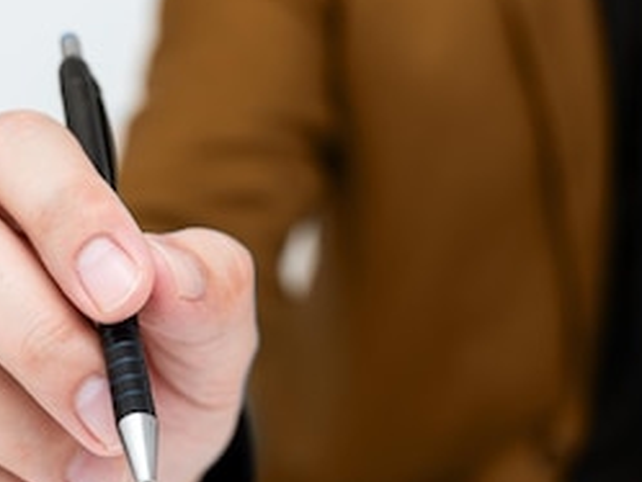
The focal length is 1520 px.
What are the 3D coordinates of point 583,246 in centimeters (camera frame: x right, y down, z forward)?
(19, 0, 106)

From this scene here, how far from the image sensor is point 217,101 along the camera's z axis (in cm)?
90

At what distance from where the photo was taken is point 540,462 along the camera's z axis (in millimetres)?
1091

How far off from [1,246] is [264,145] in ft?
1.48

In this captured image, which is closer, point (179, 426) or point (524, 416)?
point (179, 426)

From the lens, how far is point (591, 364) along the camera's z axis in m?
1.10

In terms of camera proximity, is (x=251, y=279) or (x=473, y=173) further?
(x=473, y=173)

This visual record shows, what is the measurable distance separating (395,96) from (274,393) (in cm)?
27

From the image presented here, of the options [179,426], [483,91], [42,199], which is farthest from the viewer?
[483,91]

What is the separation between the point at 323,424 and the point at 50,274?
2.30 ft

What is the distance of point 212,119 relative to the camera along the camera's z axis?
888 mm

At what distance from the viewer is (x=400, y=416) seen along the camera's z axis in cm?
111

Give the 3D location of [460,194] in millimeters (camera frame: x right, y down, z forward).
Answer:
(98, -33, 1061)

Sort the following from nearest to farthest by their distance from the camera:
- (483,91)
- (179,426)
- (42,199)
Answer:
1. (42,199)
2. (179,426)
3. (483,91)

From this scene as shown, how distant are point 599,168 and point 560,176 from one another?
0.03 metres

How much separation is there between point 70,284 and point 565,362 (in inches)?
27.0

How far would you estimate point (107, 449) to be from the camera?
479mm

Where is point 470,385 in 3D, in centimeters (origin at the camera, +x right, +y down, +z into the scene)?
(11, 10, 109)

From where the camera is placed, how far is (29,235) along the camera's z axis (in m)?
0.47

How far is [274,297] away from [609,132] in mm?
278

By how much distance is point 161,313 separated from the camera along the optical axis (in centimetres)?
49

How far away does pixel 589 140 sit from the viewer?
1048 millimetres

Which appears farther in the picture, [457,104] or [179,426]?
[457,104]
